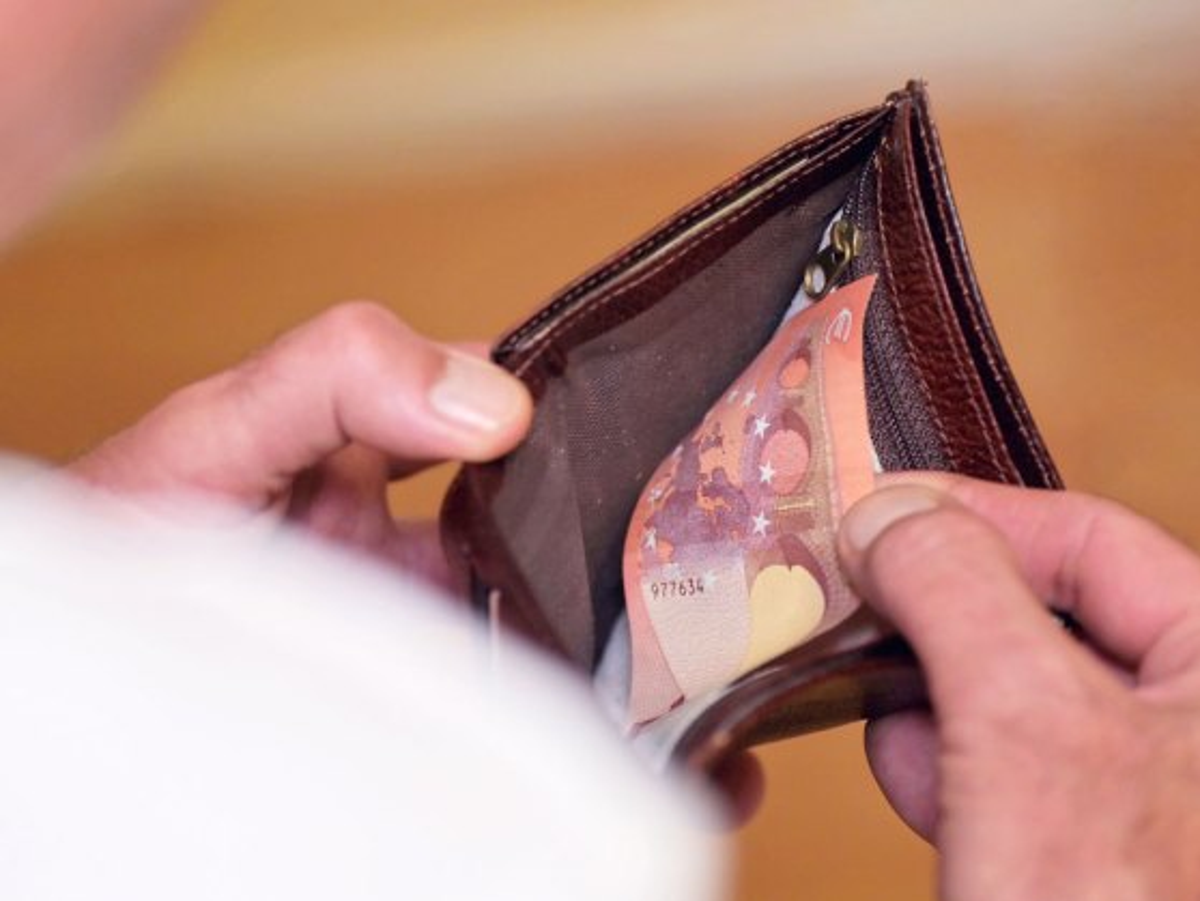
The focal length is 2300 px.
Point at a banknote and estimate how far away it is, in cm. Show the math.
Location: (753, 515)
Endpoints: (646, 721), (865, 278)
Size in pixels = √((865 - 646)² + (721 - 278)²) = 494 px
Physical size ≈ 8.4 cm
Depth = focal length × physical size / size in pixels = 2300 × 8.4 / 494 = 39.1 cm
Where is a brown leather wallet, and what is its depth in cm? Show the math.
Location: (695, 353)
Endpoints: (540, 644), (940, 153)
Size in pixels = √((940 - 540)² + (644 - 153)²) = 633 px
Physical size ≈ 10.6 cm
Depth = focal length × physical size / size in pixels = 2300 × 10.6 / 633 = 38.5 cm
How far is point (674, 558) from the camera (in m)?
0.395
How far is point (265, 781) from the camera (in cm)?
36.7
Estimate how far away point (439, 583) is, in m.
0.433
